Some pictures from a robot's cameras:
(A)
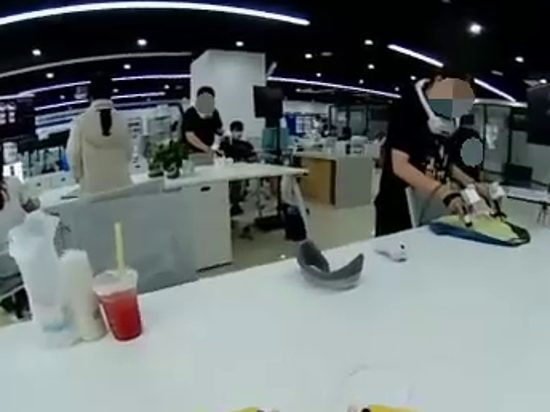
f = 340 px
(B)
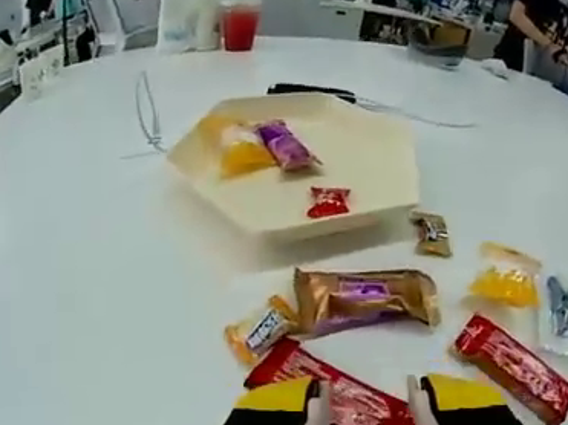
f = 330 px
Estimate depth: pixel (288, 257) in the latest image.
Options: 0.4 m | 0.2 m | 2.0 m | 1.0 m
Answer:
0.2 m
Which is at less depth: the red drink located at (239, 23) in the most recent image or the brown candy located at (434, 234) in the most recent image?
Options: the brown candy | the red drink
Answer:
the brown candy
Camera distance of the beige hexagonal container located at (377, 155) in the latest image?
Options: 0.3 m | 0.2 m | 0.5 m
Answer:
0.3 m
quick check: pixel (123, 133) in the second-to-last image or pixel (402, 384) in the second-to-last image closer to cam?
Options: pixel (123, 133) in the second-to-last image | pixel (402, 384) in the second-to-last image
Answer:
pixel (402, 384) in the second-to-last image
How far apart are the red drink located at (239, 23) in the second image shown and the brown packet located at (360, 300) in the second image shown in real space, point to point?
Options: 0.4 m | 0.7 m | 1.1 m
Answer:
0.7 m
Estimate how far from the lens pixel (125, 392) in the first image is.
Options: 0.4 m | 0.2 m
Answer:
0.4 m
